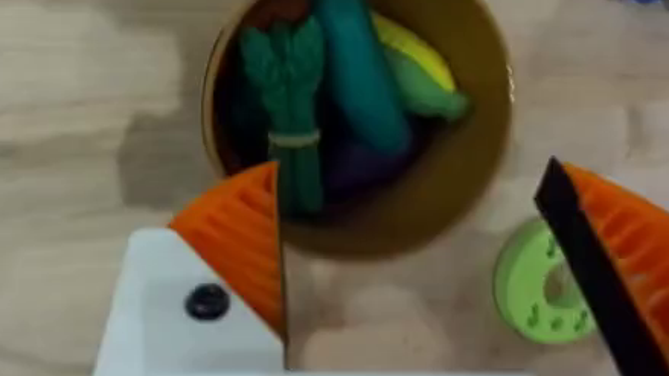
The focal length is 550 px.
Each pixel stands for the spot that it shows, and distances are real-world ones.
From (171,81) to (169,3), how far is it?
0.038m

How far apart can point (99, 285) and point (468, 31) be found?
8.83 inches

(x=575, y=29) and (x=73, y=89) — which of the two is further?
(x=575, y=29)

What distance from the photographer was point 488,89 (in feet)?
0.869

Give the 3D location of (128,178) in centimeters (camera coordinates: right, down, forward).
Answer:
(-10.7, -0.5, 27.9)

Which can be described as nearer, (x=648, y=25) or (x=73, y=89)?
(x=73, y=89)

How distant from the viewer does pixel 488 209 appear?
386 millimetres

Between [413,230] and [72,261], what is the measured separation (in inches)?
6.90

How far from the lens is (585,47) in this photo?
0.394m

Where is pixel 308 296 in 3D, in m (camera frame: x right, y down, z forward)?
(-0.016, 0.067, 0.343)

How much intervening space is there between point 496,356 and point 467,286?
0.059m

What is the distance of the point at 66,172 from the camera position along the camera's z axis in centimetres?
26.8

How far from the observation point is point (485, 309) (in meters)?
0.393

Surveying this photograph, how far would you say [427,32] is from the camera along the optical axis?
0.883 feet

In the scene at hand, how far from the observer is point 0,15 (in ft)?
0.795

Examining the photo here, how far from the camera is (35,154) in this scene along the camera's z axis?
261 mm

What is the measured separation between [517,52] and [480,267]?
0.472ft

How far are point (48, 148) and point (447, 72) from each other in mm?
199

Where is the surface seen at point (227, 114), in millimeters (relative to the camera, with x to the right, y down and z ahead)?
(-52, -36, 266)

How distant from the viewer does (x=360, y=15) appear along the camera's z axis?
238mm

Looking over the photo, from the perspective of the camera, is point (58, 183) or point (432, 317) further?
point (432, 317)
